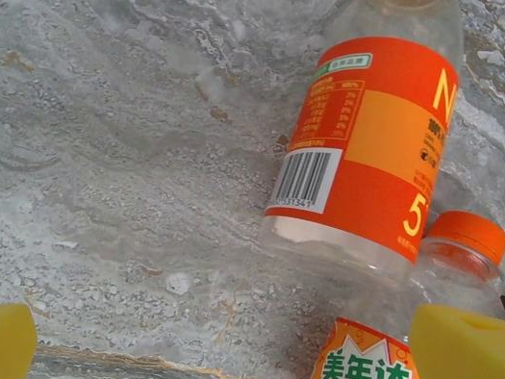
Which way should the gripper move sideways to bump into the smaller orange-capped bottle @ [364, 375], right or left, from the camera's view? right
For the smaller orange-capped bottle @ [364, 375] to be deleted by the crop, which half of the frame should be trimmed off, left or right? right
